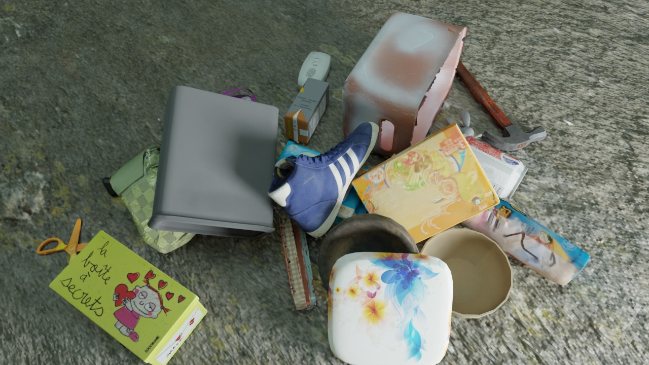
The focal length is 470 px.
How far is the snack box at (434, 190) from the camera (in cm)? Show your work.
Edges: (370, 213), (475, 155)
Real size across the view ≈ 20.2 cm
Apparent size = √((475 − 370)² + (213 − 155)²) = 120 px
Depth = focal length × real size / apparent size = 470 × 20.2 / 120 = 79.1 cm
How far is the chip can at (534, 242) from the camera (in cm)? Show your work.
Edges: (482, 212), (578, 273)
Real size across the view ≈ 19.6 cm
Apparent size = √((578 − 482)² + (273 − 212)²) = 114 px
Depth = focal length × real size / apparent size = 470 × 19.6 / 114 = 80.8 cm
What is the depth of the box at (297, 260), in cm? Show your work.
Edges: (284, 211), (302, 310)
Real size across the view ≈ 17.4 cm
Apparent size = √((302 − 284)² + (310 − 211)²) = 101 px
Depth = focal length × real size / apparent size = 470 × 17.4 / 101 = 81.0 cm
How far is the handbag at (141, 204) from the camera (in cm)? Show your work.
Edges: (129, 161), (187, 243)
Real size across the view ≈ 18.1 cm
Apparent size = √((187 − 129)² + (243 − 161)²) = 100 px
Depth = focal length × real size / apparent size = 470 × 18.1 / 100 = 85.1 cm
